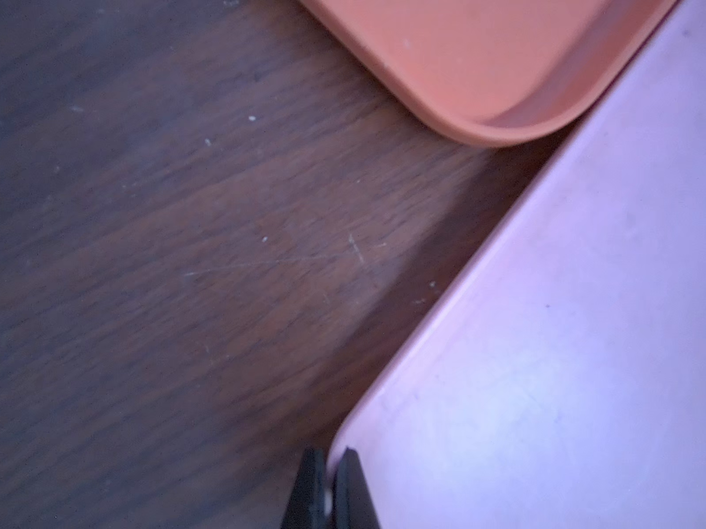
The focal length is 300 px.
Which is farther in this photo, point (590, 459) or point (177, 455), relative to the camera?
point (590, 459)

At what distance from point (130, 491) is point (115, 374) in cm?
3.5

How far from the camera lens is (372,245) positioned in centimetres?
9.4

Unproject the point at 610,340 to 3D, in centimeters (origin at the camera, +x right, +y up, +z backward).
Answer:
(8.4, -2.3, -10.6)

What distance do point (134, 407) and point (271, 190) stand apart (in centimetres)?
7.5

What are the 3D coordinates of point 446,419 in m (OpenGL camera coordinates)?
(0.029, -0.046, -0.097)

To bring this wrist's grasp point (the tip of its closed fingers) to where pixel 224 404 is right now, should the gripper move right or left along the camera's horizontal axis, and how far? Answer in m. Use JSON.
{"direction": "left", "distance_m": 0.031}

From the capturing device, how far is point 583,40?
0.327 ft

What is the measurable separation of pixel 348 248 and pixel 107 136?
7.7cm

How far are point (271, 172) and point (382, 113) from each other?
3.8cm

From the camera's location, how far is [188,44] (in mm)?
83

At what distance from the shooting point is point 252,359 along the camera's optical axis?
3.51 inches

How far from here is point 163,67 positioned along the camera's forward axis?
8.2 centimetres

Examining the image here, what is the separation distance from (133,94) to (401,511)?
145 mm

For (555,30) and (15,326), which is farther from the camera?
(555,30)

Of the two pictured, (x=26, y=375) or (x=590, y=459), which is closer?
(x=26, y=375)

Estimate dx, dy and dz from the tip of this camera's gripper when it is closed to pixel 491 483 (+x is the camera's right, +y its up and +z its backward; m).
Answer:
(0.055, -0.016, -0.008)

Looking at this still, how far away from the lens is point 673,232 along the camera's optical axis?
0.353 ft

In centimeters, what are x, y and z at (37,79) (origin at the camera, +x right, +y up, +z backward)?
(-9.0, 5.0, -7.6)

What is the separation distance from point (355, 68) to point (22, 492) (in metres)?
0.158

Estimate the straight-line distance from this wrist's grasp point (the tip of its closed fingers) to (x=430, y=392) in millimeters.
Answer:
36

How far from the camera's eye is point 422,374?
9.3 centimetres

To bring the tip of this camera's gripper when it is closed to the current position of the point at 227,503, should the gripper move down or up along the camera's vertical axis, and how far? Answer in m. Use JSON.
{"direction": "down", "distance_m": 0.019}

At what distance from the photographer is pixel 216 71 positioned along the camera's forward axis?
0.276 ft

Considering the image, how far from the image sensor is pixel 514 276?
9.8 cm
